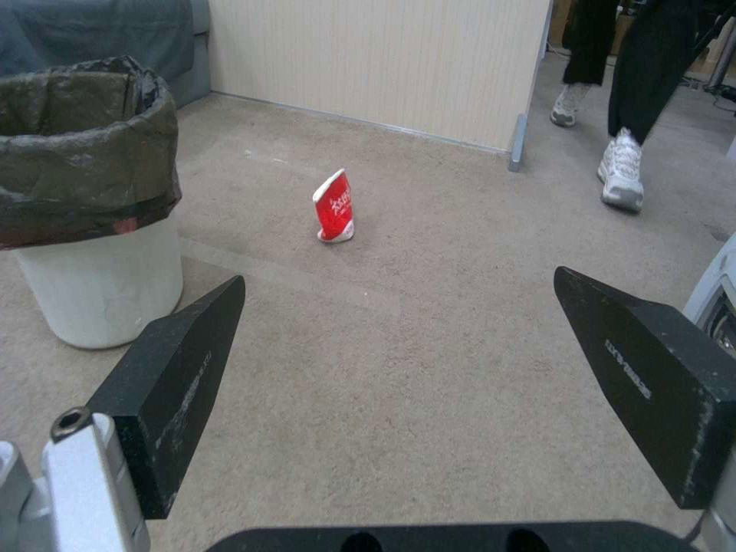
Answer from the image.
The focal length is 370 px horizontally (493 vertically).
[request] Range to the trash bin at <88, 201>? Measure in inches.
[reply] 17.2in
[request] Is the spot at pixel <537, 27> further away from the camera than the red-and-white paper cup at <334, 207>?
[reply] Yes
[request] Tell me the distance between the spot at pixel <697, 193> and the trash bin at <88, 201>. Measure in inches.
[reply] 62.0in
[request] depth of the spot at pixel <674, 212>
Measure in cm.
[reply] 106.5cm
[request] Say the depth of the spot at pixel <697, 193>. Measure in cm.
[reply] 118.6cm
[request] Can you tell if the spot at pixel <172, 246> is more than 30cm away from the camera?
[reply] Yes
